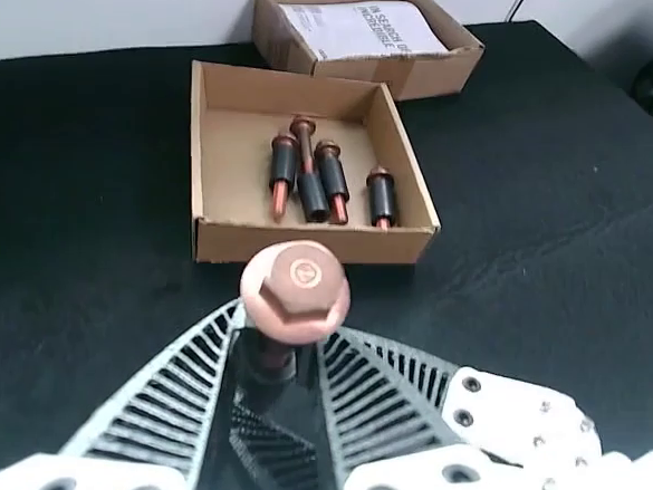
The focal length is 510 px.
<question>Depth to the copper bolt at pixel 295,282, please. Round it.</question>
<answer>The depth is 11 cm.</answer>
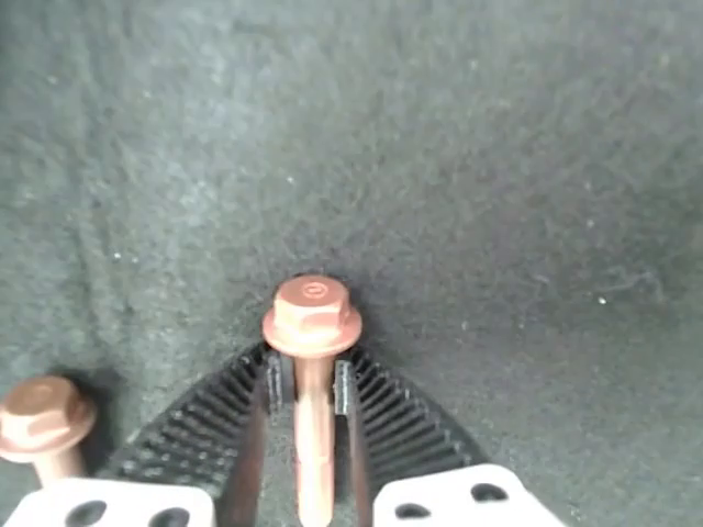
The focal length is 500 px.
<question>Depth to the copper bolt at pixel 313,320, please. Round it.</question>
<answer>The depth is 11 cm.</answer>
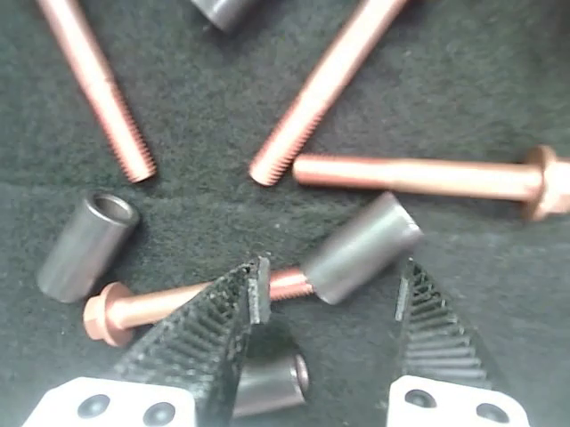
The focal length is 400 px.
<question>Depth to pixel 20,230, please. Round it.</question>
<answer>The depth is 15 cm.</answer>
